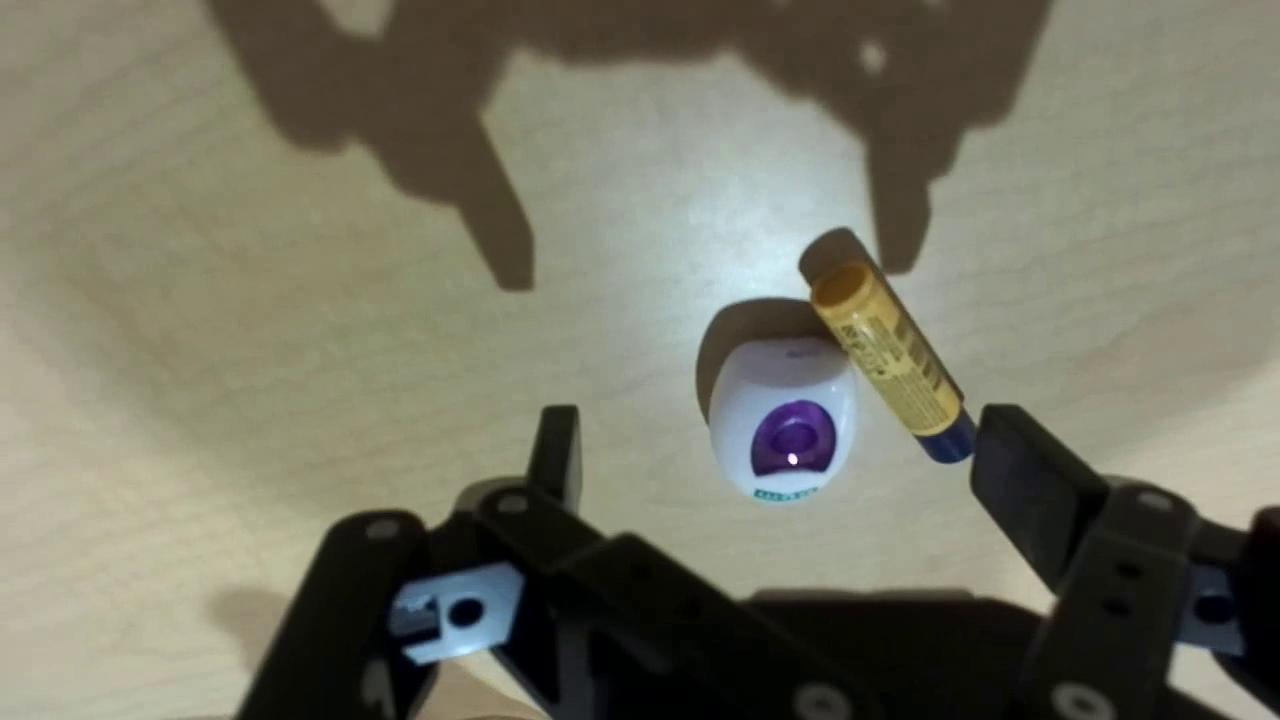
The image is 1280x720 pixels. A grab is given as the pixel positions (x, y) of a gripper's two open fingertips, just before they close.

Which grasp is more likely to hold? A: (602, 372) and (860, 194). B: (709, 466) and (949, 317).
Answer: B

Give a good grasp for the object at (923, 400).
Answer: [[684, 461], [992, 352]]

